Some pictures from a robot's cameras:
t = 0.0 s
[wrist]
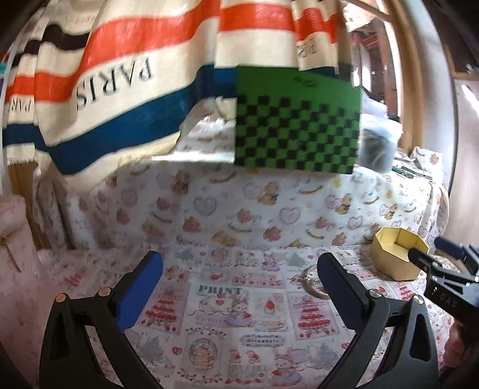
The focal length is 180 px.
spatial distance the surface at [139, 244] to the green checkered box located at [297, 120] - 326 millimetres
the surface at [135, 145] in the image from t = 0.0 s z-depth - 229 millimetres
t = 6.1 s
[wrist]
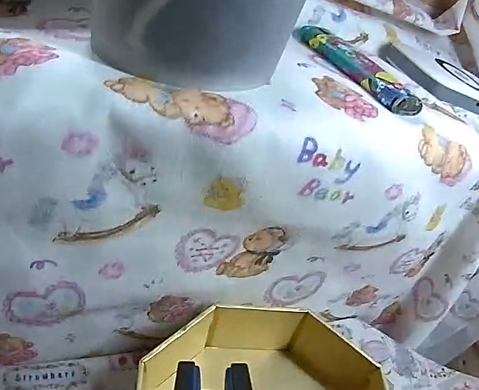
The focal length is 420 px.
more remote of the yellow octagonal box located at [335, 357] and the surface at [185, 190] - the yellow octagonal box located at [335, 357]
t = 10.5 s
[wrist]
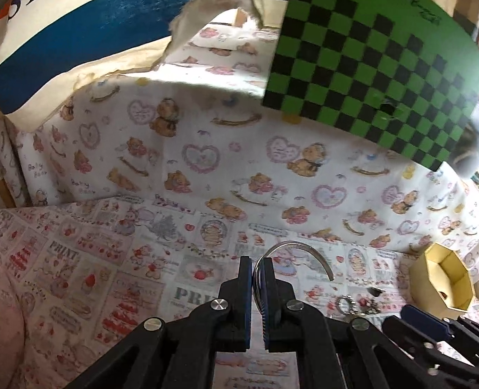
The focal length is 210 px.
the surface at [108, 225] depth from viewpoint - 209 millimetres
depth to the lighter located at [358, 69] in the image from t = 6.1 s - 198 millimetres
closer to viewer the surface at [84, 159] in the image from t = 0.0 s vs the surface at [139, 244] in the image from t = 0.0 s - the surface at [84, 159] in the image from t = 0.0 s
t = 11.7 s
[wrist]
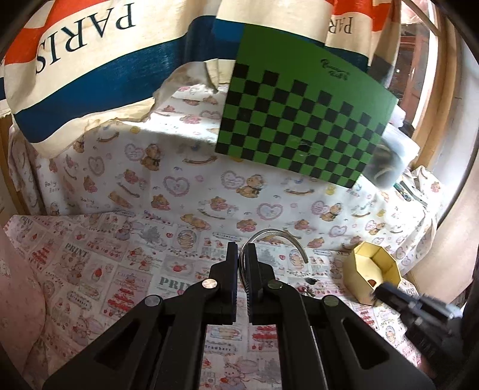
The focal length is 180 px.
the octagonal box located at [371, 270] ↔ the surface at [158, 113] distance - 475 millimetres
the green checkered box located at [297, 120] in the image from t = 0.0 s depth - 203 millimetres
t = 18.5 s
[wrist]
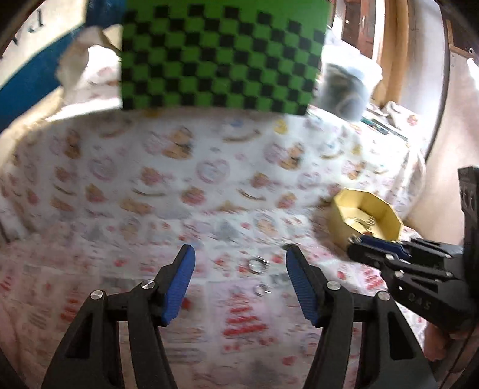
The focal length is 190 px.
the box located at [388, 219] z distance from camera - 239 millimetres
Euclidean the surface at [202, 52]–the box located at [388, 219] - 343 millimetres
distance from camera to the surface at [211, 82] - 129 millimetres
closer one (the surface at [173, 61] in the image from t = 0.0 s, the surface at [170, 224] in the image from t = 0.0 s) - the surface at [173, 61] in the image from t = 0.0 s
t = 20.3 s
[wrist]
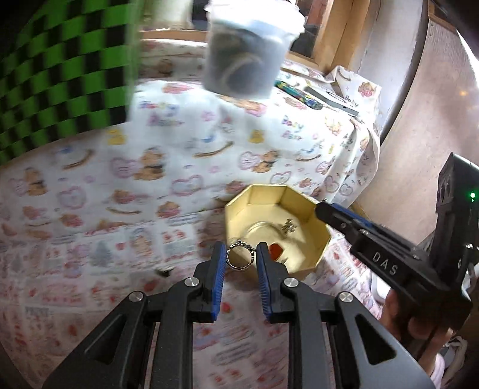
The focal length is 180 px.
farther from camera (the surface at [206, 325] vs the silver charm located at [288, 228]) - the silver charm located at [288, 228]
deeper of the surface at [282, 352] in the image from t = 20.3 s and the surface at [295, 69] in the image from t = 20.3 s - the surface at [295, 69] in the image from t = 20.3 s
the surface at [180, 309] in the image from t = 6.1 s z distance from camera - 199 millimetres
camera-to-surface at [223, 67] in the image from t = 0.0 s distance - 264 millimetres
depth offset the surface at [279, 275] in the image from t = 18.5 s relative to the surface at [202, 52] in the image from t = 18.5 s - 72 millimetres
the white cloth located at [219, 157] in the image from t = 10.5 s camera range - 191 millimetres
